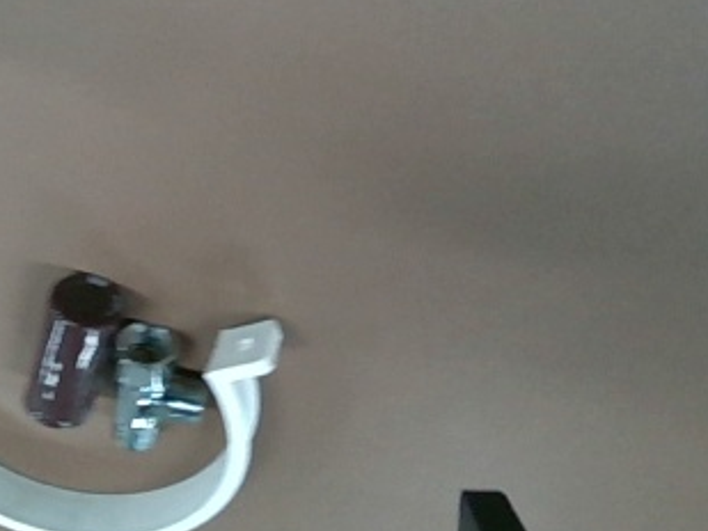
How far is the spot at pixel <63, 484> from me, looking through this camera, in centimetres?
Roughly 41.9 centimetres from the viewpoint.
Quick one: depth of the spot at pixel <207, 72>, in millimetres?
289 millimetres or so.
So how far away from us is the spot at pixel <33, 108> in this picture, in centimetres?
29.9 centimetres.
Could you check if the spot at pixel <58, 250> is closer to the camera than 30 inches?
yes
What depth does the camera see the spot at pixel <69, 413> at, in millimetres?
The spot at pixel <69, 413> sits about 348 millimetres away.
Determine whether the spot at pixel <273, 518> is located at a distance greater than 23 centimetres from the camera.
yes
